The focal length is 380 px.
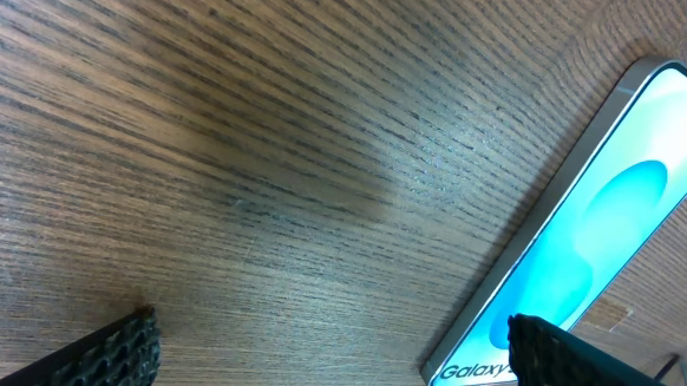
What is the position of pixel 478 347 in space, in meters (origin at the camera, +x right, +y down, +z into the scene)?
(0.055, 0.063, 0.154)

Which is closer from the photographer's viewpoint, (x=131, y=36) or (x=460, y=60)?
(x=131, y=36)

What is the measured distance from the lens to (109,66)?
0.214 ft

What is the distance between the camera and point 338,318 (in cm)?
12.3

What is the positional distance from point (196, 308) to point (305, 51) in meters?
0.070

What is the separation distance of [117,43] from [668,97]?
0.148m

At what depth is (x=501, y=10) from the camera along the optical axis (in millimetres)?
88

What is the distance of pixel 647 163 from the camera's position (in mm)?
130

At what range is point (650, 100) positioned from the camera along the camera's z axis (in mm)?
115

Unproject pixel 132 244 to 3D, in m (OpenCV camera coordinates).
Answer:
(-0.047, 0.011, 0.083)

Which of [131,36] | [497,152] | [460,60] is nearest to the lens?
[131,36]

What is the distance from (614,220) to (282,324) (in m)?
0.127

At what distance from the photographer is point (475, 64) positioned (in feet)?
0.305

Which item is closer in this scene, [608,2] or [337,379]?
[608,2]

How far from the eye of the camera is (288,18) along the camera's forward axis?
72mm

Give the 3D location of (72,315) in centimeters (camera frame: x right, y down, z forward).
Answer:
(-6.3, 2.8, 8.7)

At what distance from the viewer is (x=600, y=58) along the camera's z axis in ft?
0.353

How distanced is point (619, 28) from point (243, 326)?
0.437 feet

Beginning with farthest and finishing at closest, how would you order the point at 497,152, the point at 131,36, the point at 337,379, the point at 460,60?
1. the point at 337,379
2. the point at 497,152
3. the point at 460,60
4. the point at 131,36

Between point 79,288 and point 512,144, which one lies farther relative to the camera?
point 512,144

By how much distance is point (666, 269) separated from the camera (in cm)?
20.9

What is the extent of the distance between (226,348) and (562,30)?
0.126 m

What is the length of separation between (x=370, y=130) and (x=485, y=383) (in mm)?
146
